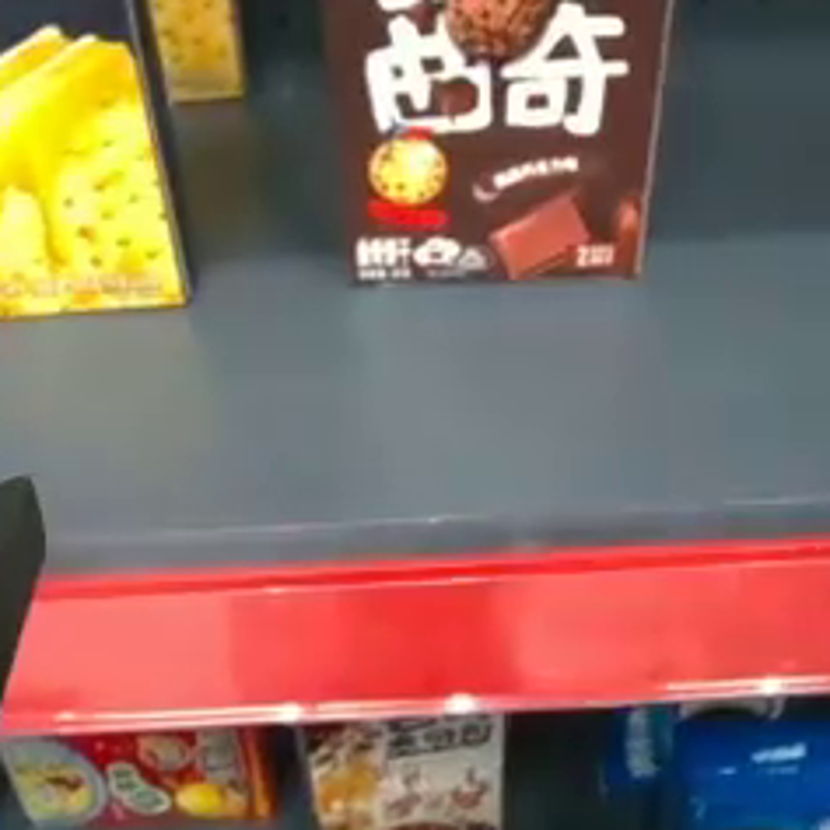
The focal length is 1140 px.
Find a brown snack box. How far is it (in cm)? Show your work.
Pixel: (492, 36)
Opposite edges: (334, 113), (656, 113)
Span in the image = 656 - 334 = 322 px
Actual span ≈ 8.9 cm
Depth = focal length * actual span / span in the image = 1140 * 8.9 / 322 = 31.5 cm
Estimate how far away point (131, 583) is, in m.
0.28
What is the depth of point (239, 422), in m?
0.31
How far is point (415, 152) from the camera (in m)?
0.32
